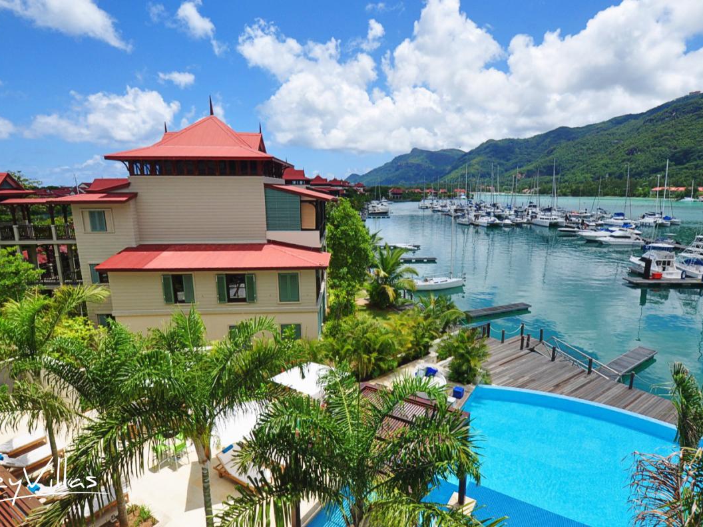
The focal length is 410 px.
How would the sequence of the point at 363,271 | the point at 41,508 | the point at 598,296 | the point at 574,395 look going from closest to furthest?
the point at 41,508 → the point at 574,395 → the point at 363,271 → the point at 598,296

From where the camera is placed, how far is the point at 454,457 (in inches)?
266

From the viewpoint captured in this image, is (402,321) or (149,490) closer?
(149,490)

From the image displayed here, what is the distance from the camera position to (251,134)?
24.6 metres

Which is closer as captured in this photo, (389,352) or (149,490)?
(149,490)

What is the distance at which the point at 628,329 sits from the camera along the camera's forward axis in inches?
1200

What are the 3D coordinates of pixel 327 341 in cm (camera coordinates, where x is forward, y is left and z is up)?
(1881, 108, -358)

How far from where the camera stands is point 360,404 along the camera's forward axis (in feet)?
26.7

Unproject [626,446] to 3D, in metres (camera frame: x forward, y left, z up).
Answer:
(13.91, -9.82, -6.51)

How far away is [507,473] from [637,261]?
45.0 m

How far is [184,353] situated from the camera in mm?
8975

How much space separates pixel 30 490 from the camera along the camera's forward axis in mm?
10346

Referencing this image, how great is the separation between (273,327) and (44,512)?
4.69m

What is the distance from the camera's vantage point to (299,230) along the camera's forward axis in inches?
854

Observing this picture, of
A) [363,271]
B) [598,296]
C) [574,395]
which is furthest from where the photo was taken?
[598,296]

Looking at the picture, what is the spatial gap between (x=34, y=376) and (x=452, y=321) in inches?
723

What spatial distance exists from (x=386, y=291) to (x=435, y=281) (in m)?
12.4

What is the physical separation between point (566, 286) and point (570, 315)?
9755 mm

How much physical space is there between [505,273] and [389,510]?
149 ft

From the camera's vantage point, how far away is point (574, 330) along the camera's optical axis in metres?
30.2

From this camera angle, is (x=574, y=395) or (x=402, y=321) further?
(x=402, y=321)

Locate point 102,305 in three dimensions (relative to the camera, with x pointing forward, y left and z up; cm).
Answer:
(2020, 1193, -200)

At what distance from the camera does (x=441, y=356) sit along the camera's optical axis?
18.8 m
